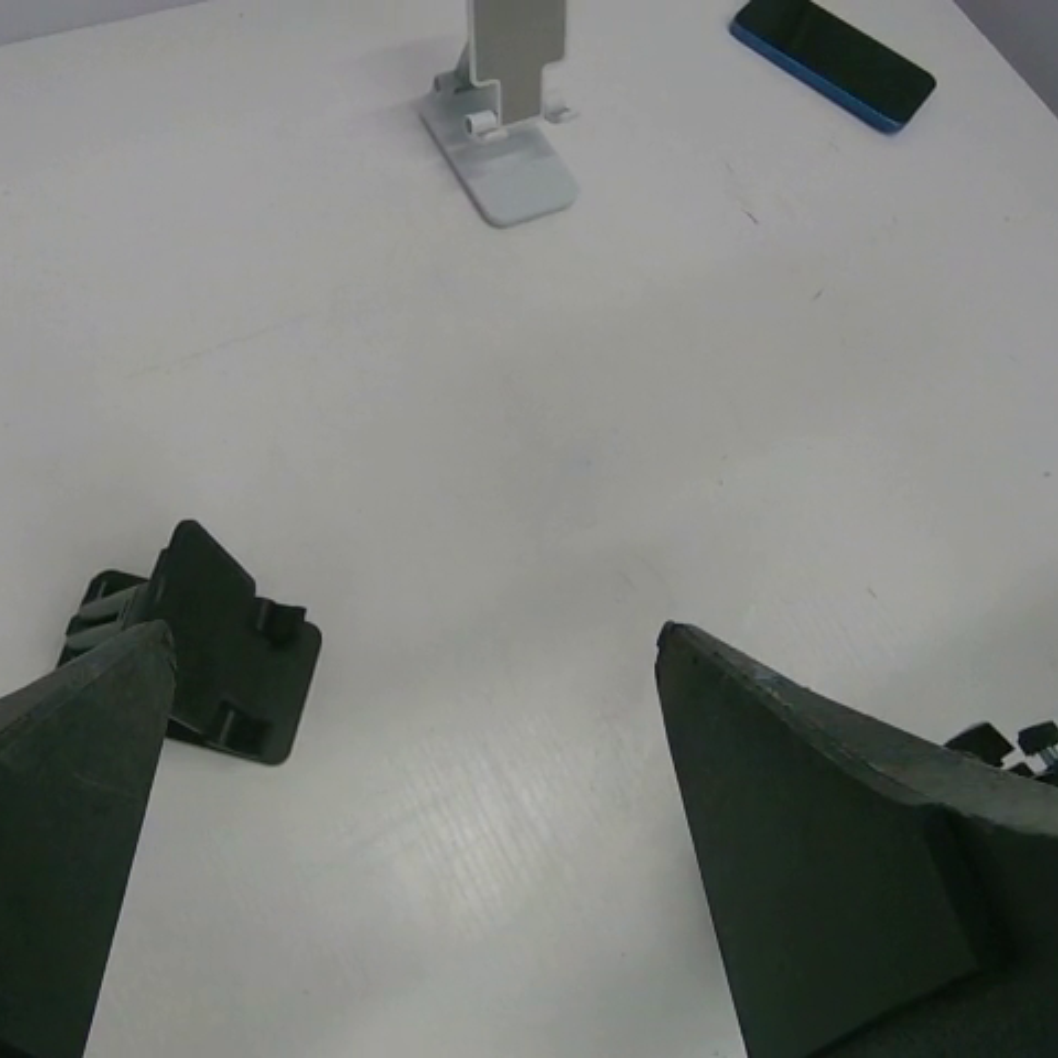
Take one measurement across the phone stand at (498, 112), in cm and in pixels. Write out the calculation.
Physical size ≈ 9.8 cm
Edge pixels: (422, 115), (572, 110)
Apparent size = √((572 - 422)² + (115 - 110)²) = 150 px
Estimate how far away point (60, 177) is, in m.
0.504
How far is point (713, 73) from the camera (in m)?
0.608
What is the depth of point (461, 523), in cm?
45.8
